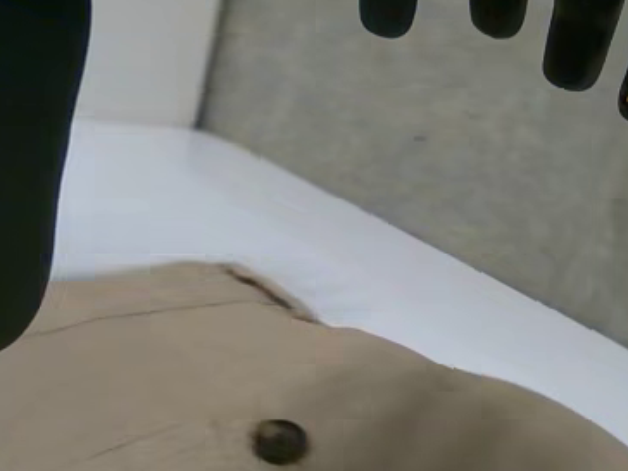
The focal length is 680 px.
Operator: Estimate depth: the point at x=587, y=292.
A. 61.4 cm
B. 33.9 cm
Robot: A
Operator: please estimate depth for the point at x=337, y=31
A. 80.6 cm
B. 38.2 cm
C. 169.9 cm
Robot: A
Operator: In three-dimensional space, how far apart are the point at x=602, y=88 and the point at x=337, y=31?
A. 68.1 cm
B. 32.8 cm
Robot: B
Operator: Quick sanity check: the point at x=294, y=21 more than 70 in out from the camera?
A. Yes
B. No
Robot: B
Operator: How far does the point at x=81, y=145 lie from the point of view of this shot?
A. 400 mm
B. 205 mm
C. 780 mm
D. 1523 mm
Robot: C
